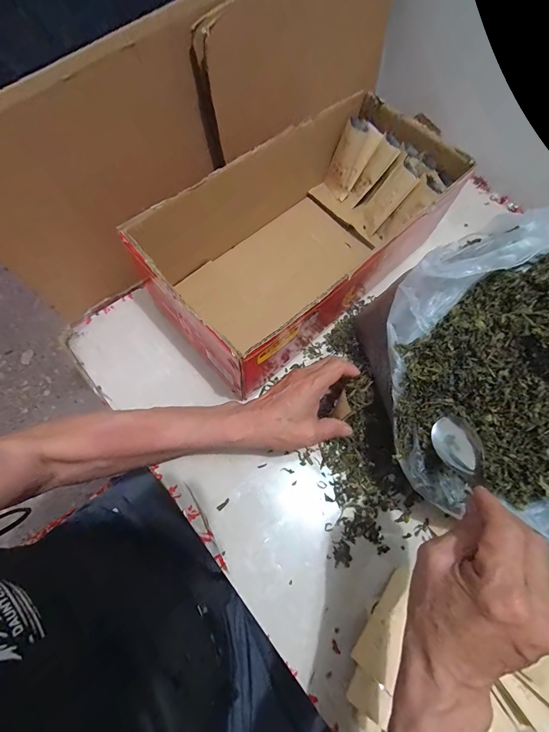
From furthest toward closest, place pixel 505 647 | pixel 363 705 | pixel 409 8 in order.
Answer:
pixel 409 8 > pixel 363 705 > pixel 505 647

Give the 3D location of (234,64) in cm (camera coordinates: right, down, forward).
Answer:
(-5.9, -44.7, 47.7)

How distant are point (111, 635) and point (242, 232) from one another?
603mm

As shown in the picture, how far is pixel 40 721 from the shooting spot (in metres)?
0.363

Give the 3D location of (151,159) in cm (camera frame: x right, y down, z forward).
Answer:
(-19.1, -32.1, 50.0)

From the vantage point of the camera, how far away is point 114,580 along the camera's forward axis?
1.450ft

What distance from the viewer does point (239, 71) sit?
49.6cm

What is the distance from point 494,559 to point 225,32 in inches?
24.87

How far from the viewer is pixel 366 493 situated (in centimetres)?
41.1

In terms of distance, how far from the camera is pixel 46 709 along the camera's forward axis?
36.9 centimetres

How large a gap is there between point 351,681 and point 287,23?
85.0 centimetres

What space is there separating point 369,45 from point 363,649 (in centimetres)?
95.0

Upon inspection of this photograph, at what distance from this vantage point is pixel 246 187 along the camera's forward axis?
0.467 meters

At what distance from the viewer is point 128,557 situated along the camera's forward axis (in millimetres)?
455

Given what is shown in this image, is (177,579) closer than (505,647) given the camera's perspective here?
No

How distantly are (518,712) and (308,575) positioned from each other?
0.236 meters

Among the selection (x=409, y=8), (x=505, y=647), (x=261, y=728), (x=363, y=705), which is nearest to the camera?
(x=505, y=647)

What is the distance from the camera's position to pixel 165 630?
42.9 centimetres

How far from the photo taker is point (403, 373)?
356 millimetres

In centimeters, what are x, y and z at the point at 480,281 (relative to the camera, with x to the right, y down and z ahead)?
(22.9, -9.4, 35.7)

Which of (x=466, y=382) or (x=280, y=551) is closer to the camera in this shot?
(x=466, y=382)

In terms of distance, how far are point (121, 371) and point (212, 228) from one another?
0.246 metres
